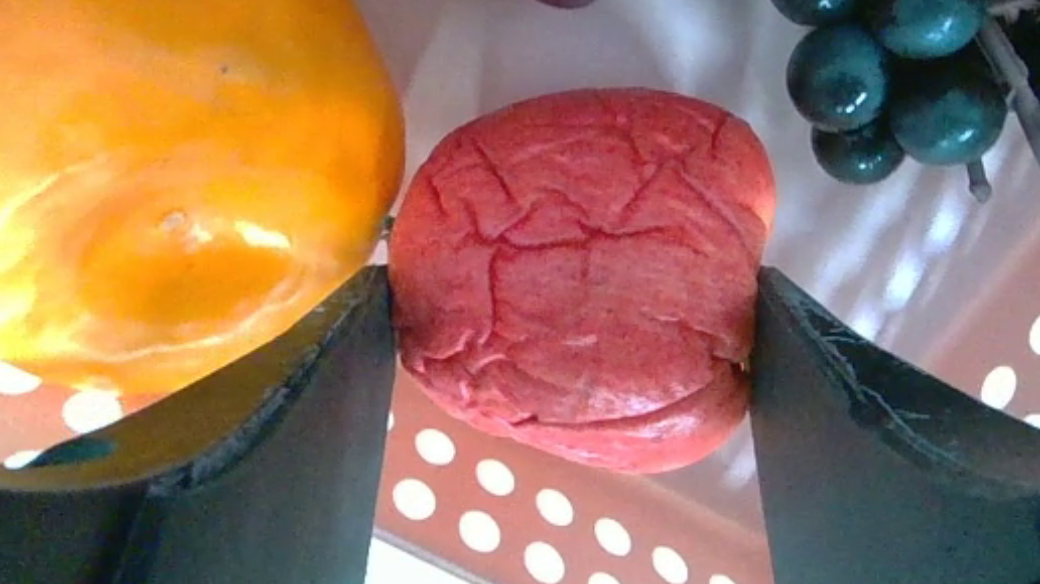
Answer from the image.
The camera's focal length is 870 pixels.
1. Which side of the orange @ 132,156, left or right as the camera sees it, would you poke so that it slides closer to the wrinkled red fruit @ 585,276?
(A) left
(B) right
(A) left
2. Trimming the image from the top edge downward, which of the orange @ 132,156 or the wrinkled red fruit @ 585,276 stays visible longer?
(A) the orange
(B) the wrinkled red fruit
(B) the wrinkled red fruit
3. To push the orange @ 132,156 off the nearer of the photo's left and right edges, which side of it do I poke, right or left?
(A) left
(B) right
(B) right
